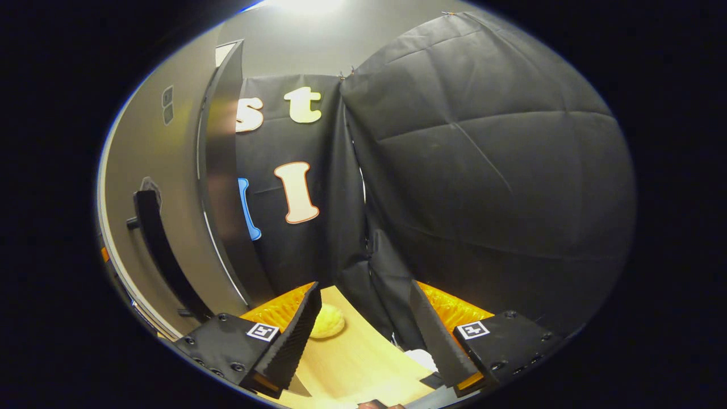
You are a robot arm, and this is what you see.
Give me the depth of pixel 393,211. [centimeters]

72

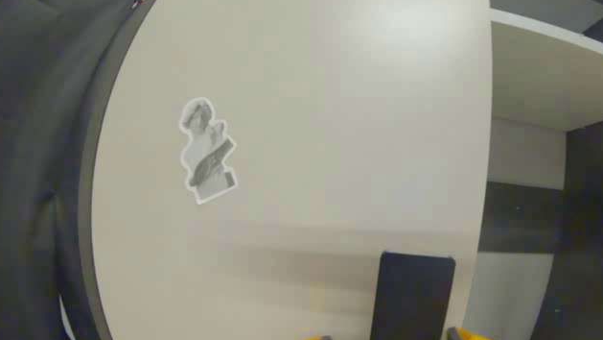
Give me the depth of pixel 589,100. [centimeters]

22

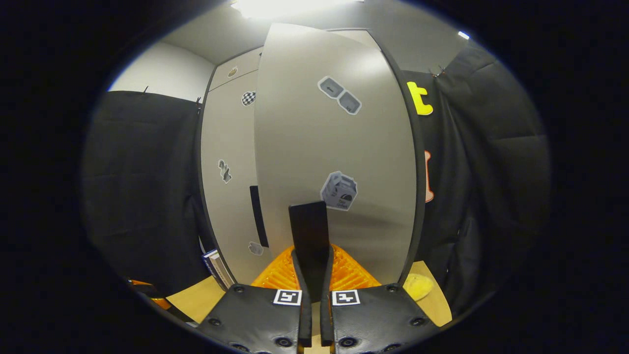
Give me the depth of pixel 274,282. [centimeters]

8

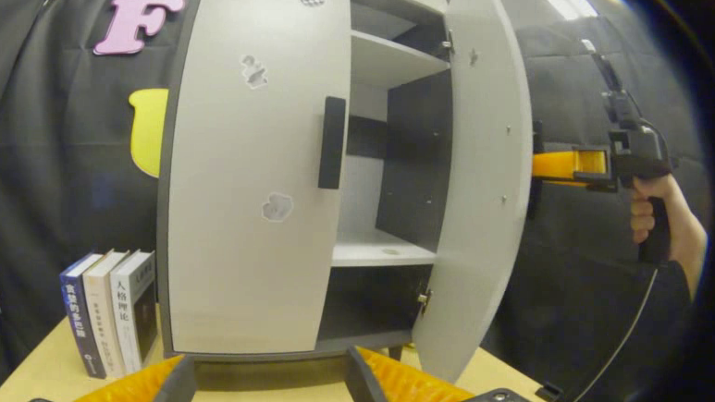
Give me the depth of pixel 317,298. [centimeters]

49

